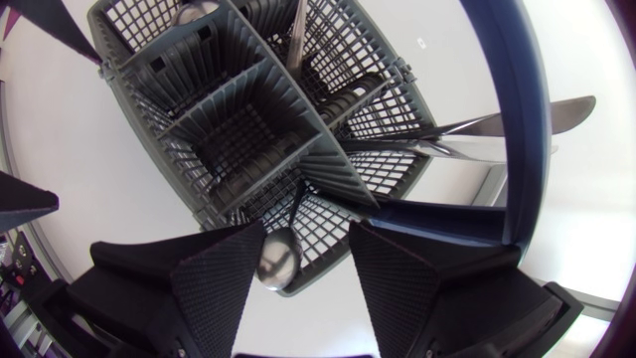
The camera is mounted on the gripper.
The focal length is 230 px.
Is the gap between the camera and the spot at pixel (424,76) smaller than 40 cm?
Yes.

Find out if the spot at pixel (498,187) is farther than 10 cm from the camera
Yes.

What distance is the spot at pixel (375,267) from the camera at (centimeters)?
9 cm.

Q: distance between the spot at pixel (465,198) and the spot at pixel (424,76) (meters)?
0.23 m.

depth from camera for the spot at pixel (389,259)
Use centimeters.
7 cm.

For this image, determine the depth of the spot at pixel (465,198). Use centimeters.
34 cm.

